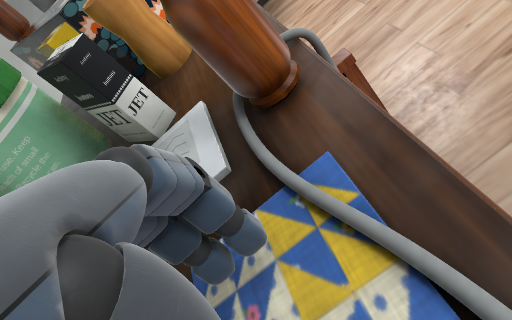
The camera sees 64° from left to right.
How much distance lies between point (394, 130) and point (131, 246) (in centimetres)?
15.1

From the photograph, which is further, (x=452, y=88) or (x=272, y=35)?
(x=452, y=88)

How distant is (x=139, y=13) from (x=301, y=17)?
7.125 ft

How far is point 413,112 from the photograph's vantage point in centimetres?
145.0

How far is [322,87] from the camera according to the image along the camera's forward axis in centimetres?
25.0

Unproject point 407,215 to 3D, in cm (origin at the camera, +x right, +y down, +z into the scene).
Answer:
(6.1, 2.2, 16.4)

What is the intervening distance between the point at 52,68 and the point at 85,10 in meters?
0.100

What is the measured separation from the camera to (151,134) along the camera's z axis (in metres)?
0.351

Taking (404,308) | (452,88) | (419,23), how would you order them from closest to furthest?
(404,308), (452,88), (419,23)

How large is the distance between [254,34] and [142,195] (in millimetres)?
161

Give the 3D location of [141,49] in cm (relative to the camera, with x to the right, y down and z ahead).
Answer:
(-11.7, -11.2, 41.5)

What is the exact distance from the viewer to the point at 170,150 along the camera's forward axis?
31.8 cm

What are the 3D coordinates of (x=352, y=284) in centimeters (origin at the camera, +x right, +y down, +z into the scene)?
(3.8, 4.9, 15.9)

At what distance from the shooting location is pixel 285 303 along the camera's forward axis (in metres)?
0.174

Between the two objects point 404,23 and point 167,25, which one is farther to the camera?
point 404,23

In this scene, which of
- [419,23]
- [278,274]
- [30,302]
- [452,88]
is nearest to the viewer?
[30,302]

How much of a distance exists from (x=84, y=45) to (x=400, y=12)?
71.19 inches

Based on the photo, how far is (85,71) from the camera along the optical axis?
1.019ft

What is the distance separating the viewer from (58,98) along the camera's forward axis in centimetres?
84.9

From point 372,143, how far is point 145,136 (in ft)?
0.742

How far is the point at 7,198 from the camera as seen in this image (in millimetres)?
74

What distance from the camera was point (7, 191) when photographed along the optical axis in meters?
0.347

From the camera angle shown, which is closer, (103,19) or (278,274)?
(278,274)
